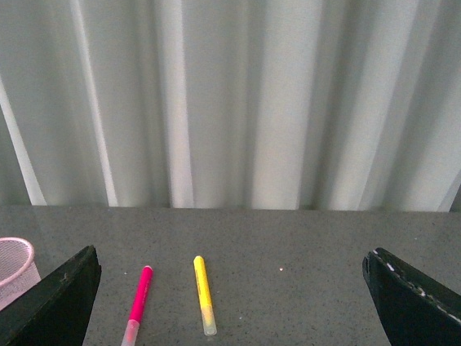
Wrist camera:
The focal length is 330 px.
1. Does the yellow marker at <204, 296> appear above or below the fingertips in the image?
below
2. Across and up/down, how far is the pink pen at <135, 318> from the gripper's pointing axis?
left by 9.1 cm and down by 28.6 cm
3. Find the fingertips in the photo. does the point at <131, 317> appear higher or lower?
lower
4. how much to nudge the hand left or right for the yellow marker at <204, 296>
left by 0.4 cm
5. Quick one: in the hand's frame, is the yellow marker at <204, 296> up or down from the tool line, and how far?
down by 28.3 cm
